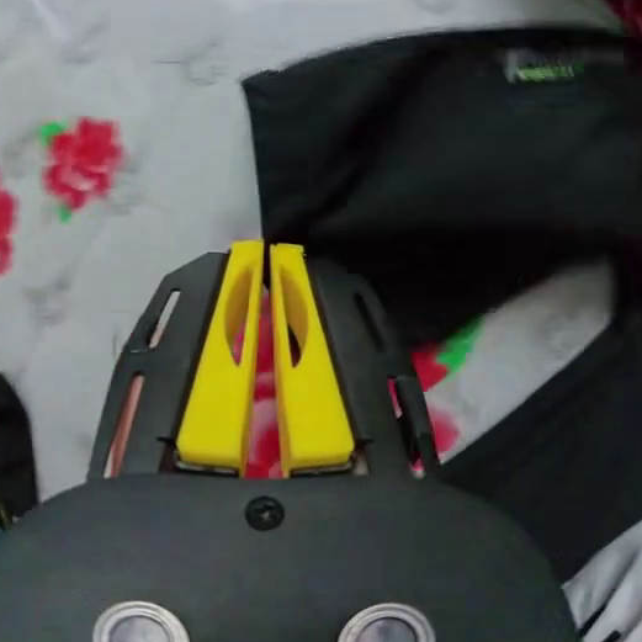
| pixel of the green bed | no green bed visible |
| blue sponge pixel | can't see any blue sponge |
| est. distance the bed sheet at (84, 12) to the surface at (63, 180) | 15.2 cm |
